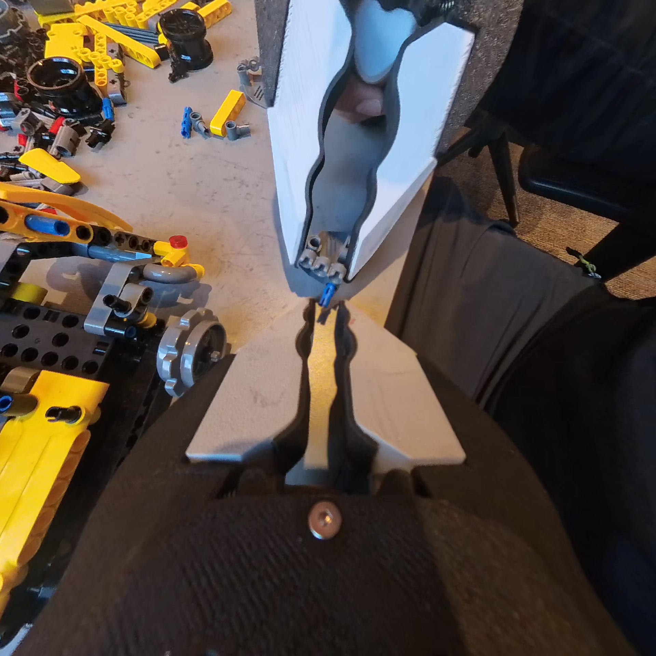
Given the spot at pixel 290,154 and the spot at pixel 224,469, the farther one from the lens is the spot at pixel 290,154.
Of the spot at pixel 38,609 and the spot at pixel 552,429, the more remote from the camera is the spot at pixel 552,429.
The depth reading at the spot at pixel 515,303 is 257 mm.
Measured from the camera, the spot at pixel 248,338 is 149 mm away.
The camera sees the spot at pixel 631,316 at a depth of 198 mm.
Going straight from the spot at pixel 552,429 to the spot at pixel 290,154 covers 218 mm.
